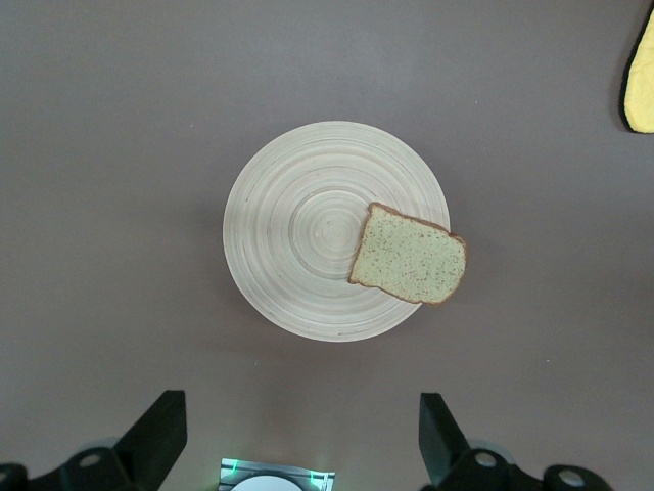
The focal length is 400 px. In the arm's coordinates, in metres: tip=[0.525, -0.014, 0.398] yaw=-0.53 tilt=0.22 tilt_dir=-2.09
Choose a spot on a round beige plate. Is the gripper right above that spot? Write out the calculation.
Round beige plate: at (298, 202)
Where the gripper would land: (321, 206)
Error right in the image ≈ -0.030 m
Error up in the image ≈ 0.006 m
Image right, in the arm's axes = (cos(yaw), sin(yaw)) = (cos(-0.53), sin(-0.53)) = (0.863, -0.506)
Image up, in the arm's axes = (-sin(yaw), cos(yaw)) = (0.506, 0.863)
Move = error right × image right + error up × image up = -0.030 × (0.863, -0.506) + 0.006 × (0.506, 0.863) = (-0.023, 0.020) m
Goal = tip + move = (0.525, -0.014) + (-0.023, 0.020) = (0.502, 0.006) m
Distance to move = √((-0.023)² + 0.020²) = 0.030 m
Lined up (within 0.02 m)? 0.030 ≥ 0.02, so no
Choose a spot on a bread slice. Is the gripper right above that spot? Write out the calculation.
Bread slice: at (410, 258)
Where the gripper would land: (321, 206)
Error right in the image ≈ 0.116 m
Error up in the image ≈ -0.064 m
Image right, in the arm's axes = (cos(yaw), sin(yaw)) = (cos(-0.53), sin(-0.53)) = (0.863, -0.506)
Image up, in the arm's axes = (-sin(yaw), cos(yaw)) = (0.506, 0.863)
Move = error right × image right + error up × image up = 0.116 × (0.863, -0.506) + (-0.064) × (0.506, 0.863) = (0.068, -0.114) m
Goal = tip + move = (0.525, -0.014) + (0.068, -0.114) = (0.593, -0.128) m
Distance to move = √(0.068² + (-0.114)²) = 0.133 m
Lined up (within 0.02 m)? 0.133 ≥ 0.02, so no
